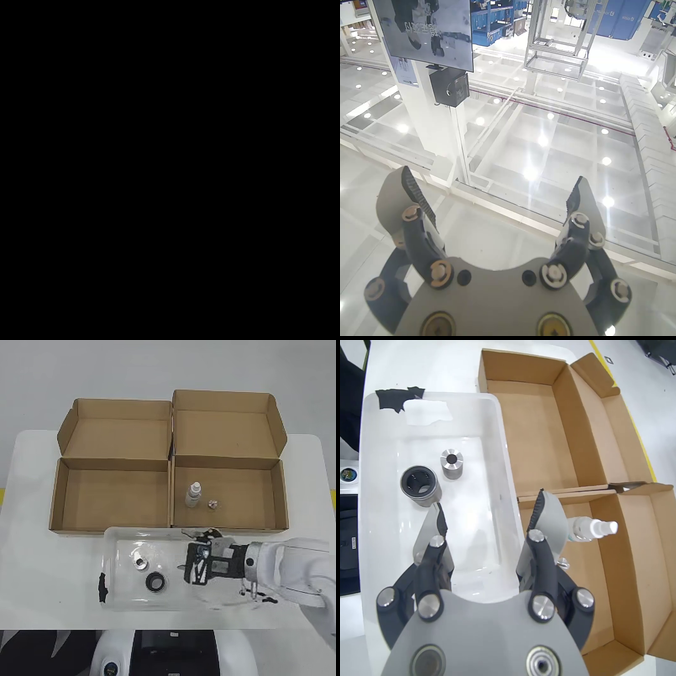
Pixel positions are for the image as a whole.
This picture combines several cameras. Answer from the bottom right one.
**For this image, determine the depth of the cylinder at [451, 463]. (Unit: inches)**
About 9.5 in.

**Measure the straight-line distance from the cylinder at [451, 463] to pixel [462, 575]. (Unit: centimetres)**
About 19.5 cm.

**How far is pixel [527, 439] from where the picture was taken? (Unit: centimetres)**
About 34.7 cm.

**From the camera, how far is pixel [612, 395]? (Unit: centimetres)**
About 46.5 cm.

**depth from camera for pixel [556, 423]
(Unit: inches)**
About 15.0 in.

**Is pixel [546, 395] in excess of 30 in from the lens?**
Nope.

